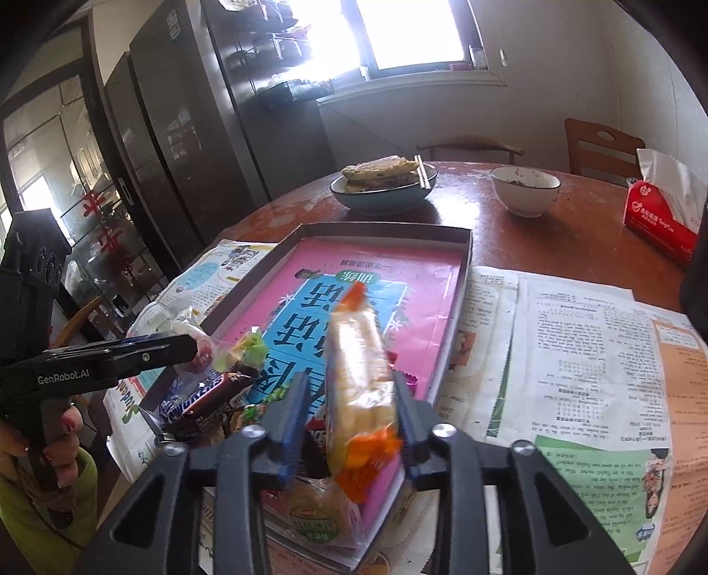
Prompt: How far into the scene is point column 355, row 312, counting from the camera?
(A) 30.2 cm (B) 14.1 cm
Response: B

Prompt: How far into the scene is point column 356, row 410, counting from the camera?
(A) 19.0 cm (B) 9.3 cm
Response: B

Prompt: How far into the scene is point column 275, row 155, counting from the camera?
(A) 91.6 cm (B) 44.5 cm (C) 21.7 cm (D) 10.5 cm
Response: A

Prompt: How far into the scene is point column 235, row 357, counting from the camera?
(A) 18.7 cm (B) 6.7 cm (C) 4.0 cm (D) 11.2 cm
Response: A

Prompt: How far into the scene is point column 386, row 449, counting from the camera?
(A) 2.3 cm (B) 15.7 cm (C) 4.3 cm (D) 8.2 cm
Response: D

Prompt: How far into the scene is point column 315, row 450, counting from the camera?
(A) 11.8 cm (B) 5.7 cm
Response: A

